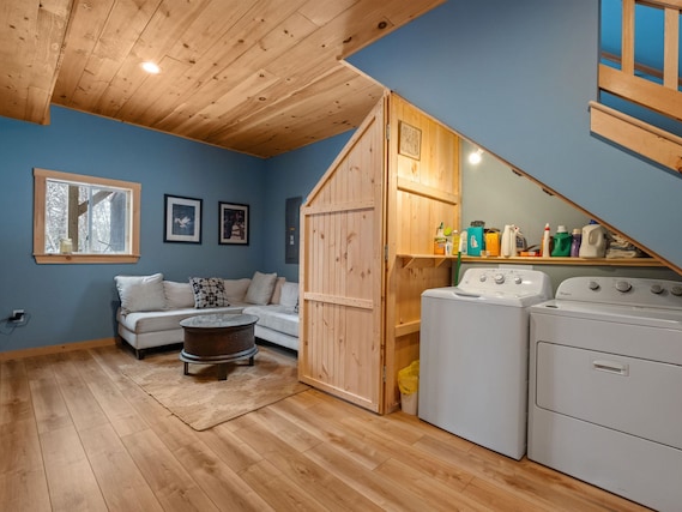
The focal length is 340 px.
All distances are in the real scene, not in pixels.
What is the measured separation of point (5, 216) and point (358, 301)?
3.74m

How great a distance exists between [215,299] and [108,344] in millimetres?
1294

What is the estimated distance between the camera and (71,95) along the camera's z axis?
3.51 m

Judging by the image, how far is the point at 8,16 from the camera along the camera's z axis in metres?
1.99

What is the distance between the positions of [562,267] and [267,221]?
13.6ft

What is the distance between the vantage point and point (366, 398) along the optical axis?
2.54 metres

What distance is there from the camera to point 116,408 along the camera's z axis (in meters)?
2.49

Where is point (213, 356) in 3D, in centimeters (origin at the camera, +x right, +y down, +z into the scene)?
(-112, 89, 303)

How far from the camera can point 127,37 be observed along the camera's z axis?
8.21 feet

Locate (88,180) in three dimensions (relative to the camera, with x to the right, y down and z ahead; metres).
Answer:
(-2.89, -0.86, 3.94)

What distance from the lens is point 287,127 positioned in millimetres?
4269

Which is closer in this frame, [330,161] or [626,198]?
[626,198]

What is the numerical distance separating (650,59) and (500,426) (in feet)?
7.37

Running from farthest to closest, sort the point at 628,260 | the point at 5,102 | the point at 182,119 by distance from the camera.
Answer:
the point at 182,119 → the point at 5,102 → the point at 628,260

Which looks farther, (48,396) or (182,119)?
(182,119)

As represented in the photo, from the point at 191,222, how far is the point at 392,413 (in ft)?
12.2

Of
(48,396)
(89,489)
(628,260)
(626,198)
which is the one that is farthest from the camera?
(48,396)

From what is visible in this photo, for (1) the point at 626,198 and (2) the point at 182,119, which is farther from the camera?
(2) the point at 182,119

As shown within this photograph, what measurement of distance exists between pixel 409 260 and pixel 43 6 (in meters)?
2.65

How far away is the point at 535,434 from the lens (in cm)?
189

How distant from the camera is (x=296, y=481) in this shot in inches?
68.2

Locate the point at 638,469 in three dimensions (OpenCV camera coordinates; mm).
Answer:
(1380, 989, 1585)

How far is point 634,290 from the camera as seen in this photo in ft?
6.39
